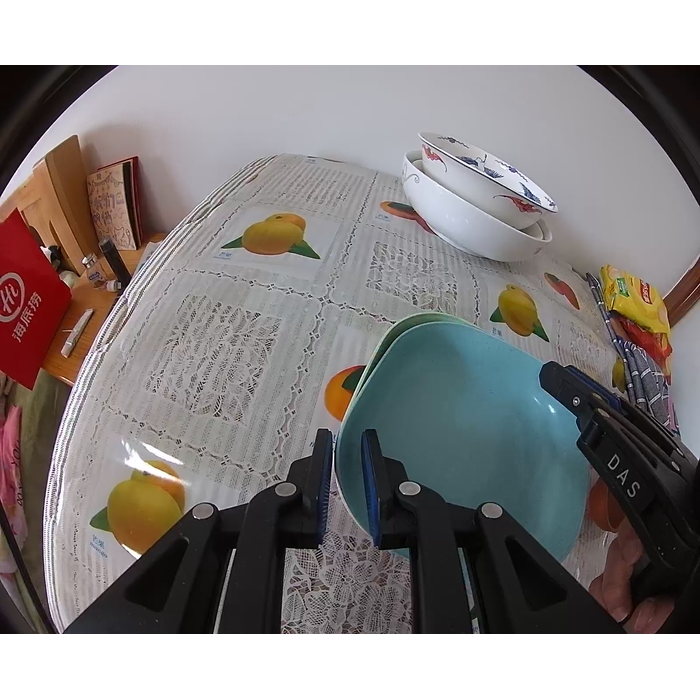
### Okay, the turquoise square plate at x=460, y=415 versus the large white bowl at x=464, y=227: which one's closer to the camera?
That's the turquoise square plate.

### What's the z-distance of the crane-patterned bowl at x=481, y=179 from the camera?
It's 172 mm away.

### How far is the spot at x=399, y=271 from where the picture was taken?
Depth: 219 mm.

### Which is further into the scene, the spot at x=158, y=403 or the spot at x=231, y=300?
The farther one is the spot at x=231, y=300.

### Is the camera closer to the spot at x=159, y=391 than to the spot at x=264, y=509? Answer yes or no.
No.

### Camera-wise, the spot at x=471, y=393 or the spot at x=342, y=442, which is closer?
It's the spot at x=342, y=442.

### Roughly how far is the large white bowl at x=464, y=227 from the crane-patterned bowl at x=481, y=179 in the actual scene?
About 53 mm, straight-line.

